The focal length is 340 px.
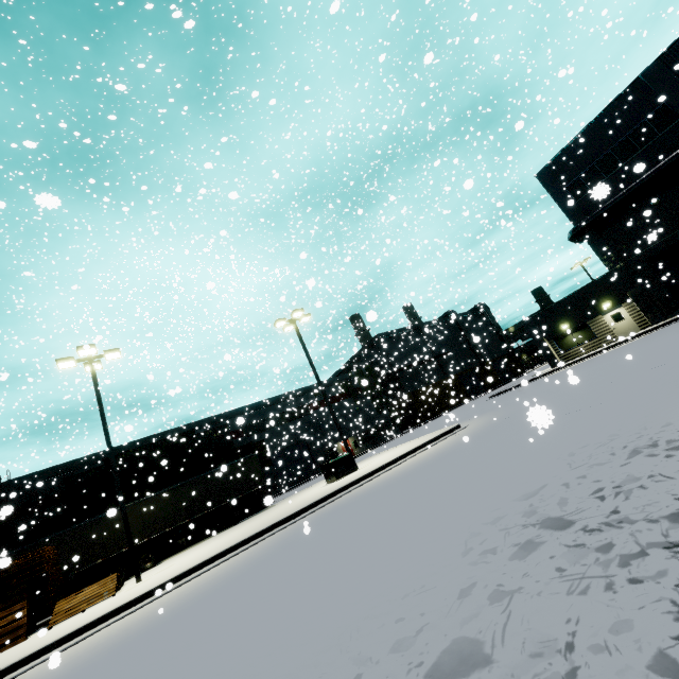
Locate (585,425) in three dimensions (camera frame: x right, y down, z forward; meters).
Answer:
(4.77, 1.68, 6.59)

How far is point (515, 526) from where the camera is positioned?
146 inches

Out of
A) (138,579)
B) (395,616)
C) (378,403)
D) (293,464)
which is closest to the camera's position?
(395,616)

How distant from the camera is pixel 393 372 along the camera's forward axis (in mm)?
54000

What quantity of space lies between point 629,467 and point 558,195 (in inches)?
1220

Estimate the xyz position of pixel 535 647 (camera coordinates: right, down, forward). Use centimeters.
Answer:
(116, 183, 201)

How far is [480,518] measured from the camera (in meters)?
4.39

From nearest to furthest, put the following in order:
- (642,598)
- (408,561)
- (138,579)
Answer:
1. (642,598)
2. (408,561)
3. (138,579)

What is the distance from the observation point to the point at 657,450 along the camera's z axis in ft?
12.9

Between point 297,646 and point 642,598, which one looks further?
point 297,646

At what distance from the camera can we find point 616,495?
332 centimetres

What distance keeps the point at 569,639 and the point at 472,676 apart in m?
0.60

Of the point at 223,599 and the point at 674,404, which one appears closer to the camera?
the point at 674,404

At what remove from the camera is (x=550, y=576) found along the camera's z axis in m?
2.59

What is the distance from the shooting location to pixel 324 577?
491 cm

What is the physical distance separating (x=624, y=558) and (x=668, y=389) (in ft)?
19.0

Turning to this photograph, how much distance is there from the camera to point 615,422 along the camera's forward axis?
586cm

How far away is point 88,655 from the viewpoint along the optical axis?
679cm

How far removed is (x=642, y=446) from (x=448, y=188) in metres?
5.05

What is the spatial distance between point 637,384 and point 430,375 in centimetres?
5068

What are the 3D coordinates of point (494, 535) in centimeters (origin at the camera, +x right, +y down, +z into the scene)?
(171, 215, 372)

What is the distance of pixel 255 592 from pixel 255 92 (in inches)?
319

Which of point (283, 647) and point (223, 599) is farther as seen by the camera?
point (223, 599)
